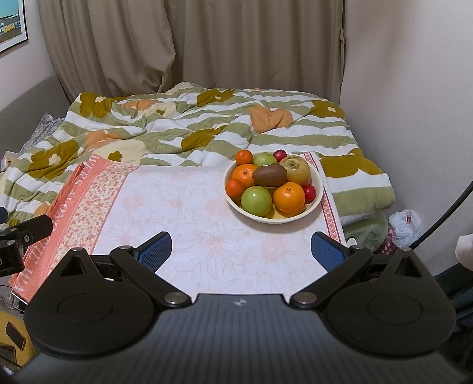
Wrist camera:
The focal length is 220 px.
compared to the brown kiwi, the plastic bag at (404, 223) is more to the right in this shot.
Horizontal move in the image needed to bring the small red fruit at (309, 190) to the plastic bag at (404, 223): right.
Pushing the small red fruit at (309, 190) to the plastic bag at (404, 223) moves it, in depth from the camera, farther
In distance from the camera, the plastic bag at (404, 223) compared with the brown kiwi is farther.
